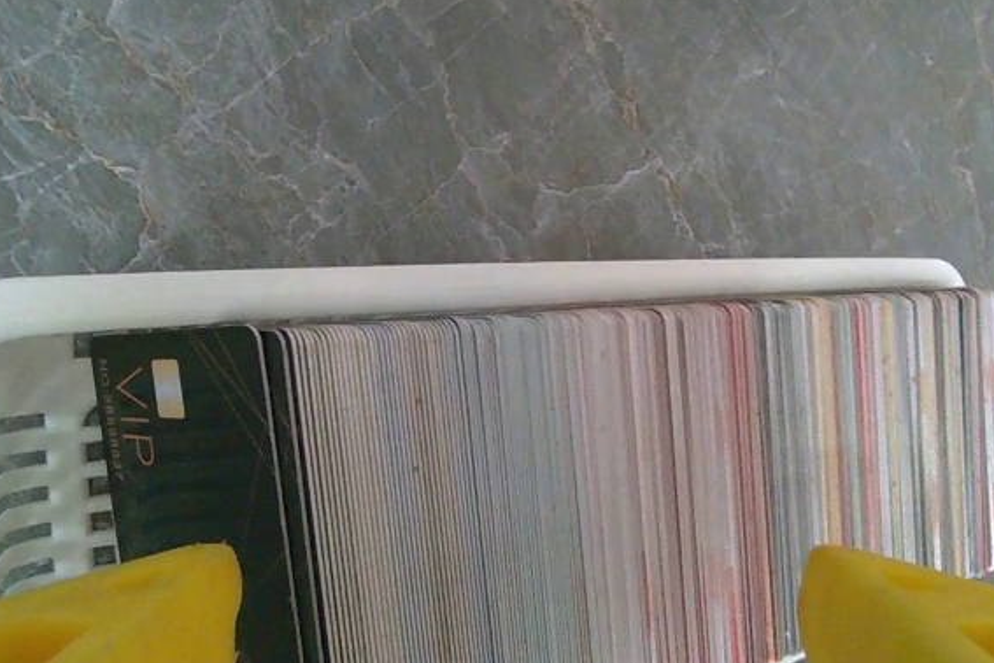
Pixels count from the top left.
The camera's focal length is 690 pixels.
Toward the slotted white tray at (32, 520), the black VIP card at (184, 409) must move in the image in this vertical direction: down.
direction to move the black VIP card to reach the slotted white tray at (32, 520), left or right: left
